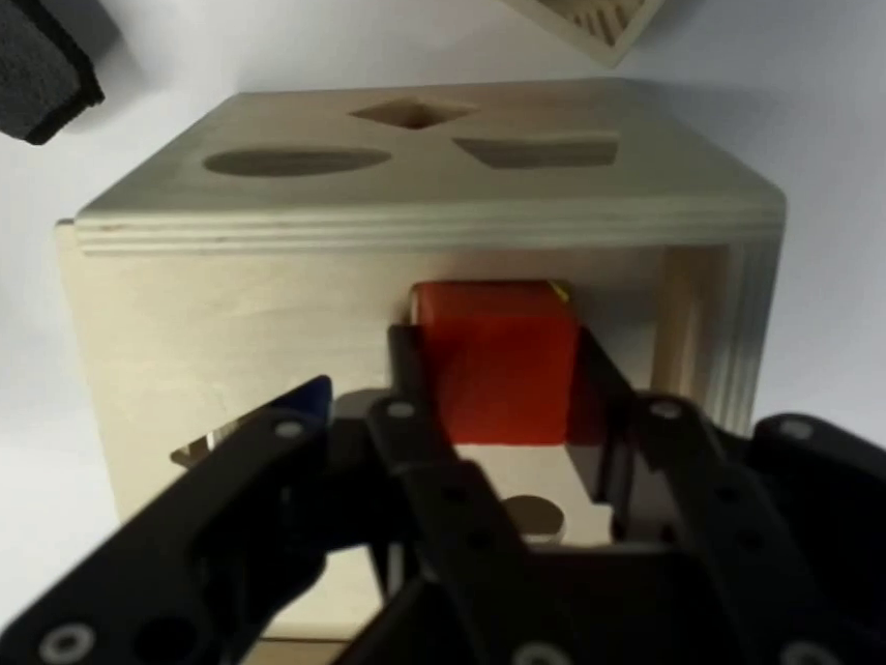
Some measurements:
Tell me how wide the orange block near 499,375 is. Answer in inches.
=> 1.2 in
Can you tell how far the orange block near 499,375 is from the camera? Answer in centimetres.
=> 15.6 cm
